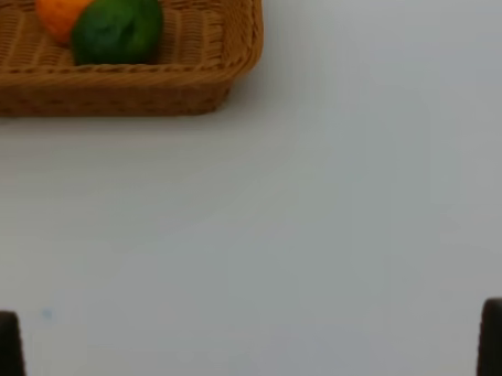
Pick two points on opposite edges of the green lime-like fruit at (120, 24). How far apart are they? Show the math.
Real size ≈ 7.0 cm
Endpoints: (74, 26), (162, 24)
Apparent size = √((162 - 74)² + (26 - 24)²) = 88 px
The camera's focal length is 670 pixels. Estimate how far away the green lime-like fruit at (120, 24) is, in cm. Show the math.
Distance = focal length · real size / apparent size = 670 · 7.0 / 88 = 53.3 cm
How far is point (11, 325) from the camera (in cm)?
11.4
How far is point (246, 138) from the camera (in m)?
0.533
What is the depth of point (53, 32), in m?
0.591
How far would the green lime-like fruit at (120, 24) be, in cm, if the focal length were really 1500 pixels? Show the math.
Distance = focal length · real size / apparent size = 1500 · 7.0 / 88 = 119.3 cm
